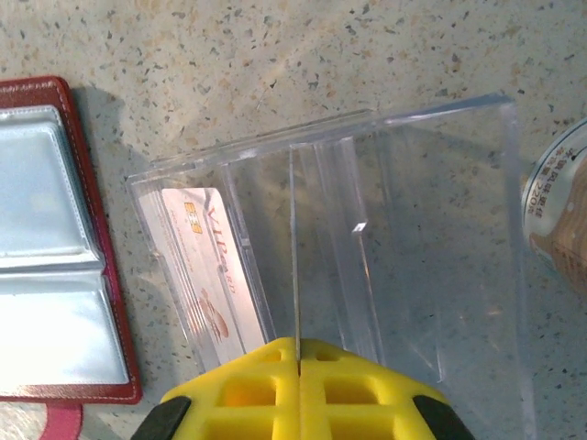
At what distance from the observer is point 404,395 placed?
62mm

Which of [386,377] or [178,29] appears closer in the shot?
[386,377]

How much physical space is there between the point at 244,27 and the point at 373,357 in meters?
0.146

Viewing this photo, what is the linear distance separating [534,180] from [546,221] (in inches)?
0.73

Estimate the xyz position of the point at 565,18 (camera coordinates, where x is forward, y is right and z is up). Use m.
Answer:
(0.119, 0.090, 0.069)

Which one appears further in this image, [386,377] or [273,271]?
[273,271]

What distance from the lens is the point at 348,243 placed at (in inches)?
5.84

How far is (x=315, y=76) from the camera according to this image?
134mm

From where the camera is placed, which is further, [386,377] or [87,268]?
[87,268]

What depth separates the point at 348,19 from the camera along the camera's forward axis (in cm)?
12.7

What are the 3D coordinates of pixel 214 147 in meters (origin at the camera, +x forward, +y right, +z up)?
(0.145, -0.033, 0.031)

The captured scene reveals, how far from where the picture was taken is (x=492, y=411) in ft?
0.549

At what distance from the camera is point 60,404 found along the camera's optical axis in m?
0.192

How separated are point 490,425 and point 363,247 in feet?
0.363

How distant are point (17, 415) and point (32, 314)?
0.271 ft

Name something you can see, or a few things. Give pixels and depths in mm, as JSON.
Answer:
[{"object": "white credit card", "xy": [206, 266], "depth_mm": 153}, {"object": "card holder", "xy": [55, 248], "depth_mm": 157}]

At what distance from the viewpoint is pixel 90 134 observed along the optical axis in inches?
5.92

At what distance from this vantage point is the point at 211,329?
164 millimetres
